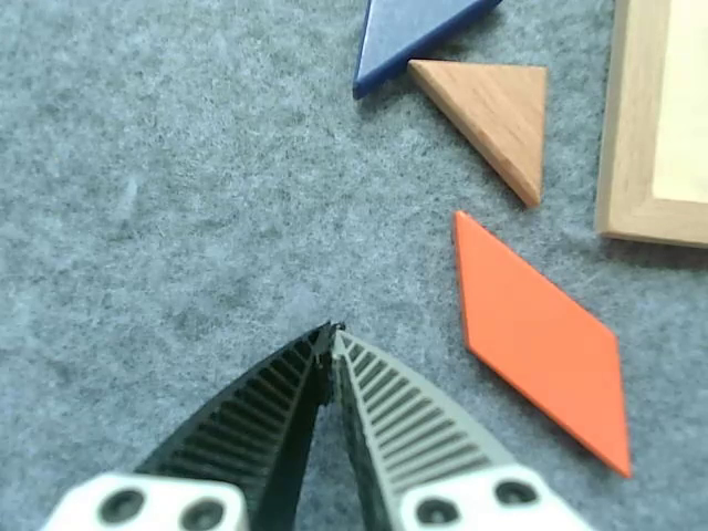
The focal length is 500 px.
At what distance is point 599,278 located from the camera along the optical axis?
12.9 centimetres

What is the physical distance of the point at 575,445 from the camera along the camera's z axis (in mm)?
127

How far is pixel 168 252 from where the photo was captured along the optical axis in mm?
135

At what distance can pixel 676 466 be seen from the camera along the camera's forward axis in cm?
12.6

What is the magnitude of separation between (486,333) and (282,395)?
51 millimetres

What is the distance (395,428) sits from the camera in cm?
9.0

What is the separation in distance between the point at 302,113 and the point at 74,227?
0.07m

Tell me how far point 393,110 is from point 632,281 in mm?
76

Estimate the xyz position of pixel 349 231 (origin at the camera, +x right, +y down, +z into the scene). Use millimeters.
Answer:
(-2, -9, 133)

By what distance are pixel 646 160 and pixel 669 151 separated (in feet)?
0.04

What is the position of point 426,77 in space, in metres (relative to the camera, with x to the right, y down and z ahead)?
(0.018, -0.047, 0.126)

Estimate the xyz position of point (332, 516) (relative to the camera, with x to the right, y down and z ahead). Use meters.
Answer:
(-0.006, 0.064, 0.128)

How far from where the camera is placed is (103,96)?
138 millimetres

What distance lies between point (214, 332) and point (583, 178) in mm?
105

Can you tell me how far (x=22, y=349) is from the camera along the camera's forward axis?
136 millimetres

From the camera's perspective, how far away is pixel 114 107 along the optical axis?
0.14 metres

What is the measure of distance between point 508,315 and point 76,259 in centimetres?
11.4

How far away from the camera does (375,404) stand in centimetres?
9.7
